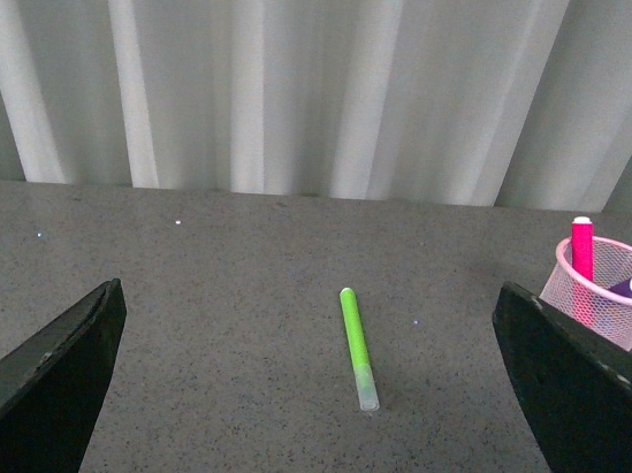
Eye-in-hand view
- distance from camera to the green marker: 0.42 metres
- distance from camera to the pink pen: 0.38 metres
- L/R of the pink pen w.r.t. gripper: Right
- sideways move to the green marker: Right by 0.08 metres
